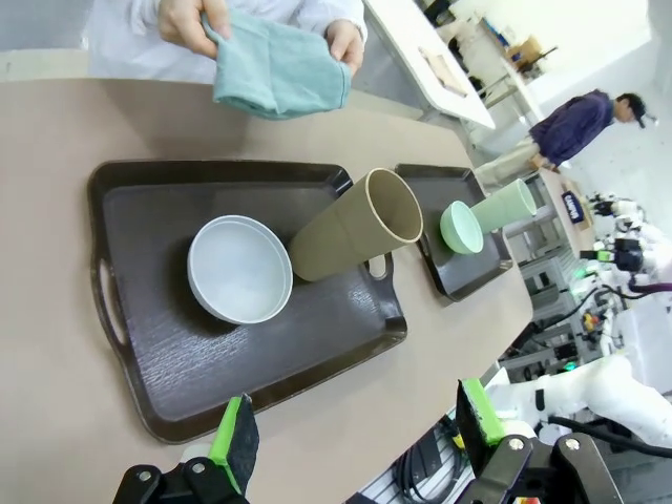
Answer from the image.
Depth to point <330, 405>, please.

49.3 centimeters

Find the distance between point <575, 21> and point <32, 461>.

447.0 centimeters

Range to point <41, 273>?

28.2 centimeters

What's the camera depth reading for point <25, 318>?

25.9 centimeters

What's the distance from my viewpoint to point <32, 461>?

21.8 centimeters

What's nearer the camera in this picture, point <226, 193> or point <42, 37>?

Point <226, 193>

